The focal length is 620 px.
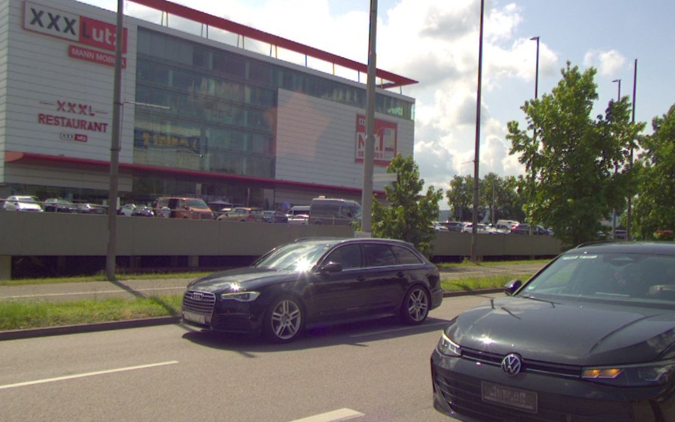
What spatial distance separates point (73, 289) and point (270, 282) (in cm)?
623

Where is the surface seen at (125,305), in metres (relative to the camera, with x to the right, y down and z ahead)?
(-3.69, 1.58, 10.55)

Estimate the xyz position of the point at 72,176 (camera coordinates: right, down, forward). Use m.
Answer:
(-31.33, -3.95, 71.57)

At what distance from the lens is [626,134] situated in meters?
35.4

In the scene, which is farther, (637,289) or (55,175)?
(55,175)

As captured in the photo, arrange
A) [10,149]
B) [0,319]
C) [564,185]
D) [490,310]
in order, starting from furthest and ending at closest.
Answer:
1. [10,149]
2. [564,185]
3. [0,319]
4. [490,310]

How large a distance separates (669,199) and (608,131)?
1632cm

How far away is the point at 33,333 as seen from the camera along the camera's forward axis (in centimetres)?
870

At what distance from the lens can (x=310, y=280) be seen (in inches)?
359

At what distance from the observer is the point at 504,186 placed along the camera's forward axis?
35631mm

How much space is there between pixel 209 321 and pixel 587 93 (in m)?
31.3

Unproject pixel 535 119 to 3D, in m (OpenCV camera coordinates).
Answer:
(11.11, -4.95, 36.57)

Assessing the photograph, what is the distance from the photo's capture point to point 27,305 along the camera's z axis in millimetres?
9450

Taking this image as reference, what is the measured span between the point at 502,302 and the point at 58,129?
74142mm

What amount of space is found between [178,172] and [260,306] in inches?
2773

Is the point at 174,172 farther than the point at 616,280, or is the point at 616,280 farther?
the point at 174,172

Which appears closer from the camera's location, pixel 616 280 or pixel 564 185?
pixel 616 280

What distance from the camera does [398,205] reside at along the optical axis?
24.0 m

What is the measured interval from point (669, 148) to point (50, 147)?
200 feet

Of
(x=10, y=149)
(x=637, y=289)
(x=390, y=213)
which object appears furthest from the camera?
(x=10, y=149)

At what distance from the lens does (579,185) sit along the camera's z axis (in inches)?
1353

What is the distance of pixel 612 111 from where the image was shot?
33.6 m

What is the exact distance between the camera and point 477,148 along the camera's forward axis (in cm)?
2636
